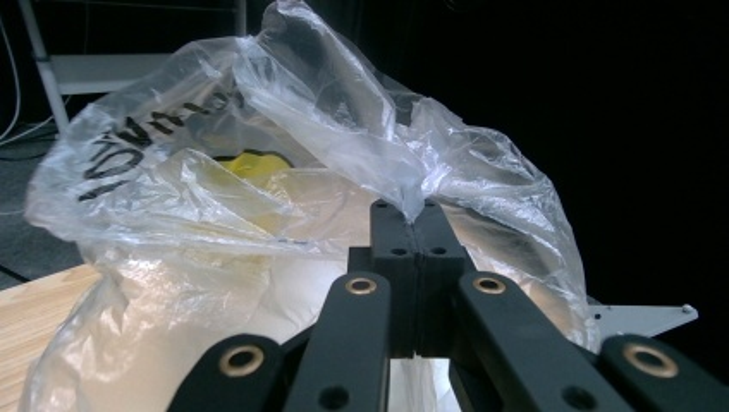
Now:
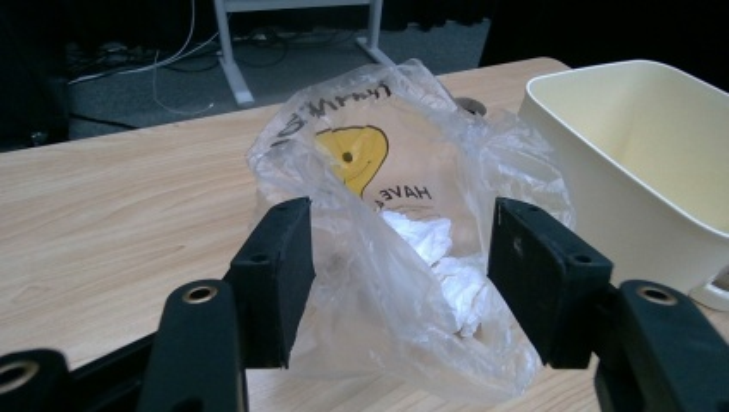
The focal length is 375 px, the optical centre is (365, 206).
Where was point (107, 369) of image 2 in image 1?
on the gripper
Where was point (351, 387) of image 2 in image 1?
out of view
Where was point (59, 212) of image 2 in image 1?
out of view
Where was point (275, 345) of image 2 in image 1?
on the gripper
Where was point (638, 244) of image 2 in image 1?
out of view
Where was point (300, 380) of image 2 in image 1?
out of view
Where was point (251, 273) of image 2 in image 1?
on the gripper
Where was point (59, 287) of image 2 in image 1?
out of view
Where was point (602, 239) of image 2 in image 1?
out of view
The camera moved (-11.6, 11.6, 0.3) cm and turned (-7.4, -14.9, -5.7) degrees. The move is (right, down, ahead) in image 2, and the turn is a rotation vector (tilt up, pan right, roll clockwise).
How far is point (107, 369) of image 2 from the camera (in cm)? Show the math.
In image 1: it moves with the camera, so can't triangulate
Depth by eye ≈ 6.0 cm
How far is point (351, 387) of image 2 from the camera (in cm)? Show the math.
In image 1: out of view, so can't triangulate
Depth by eye ≈ 24.6 cm
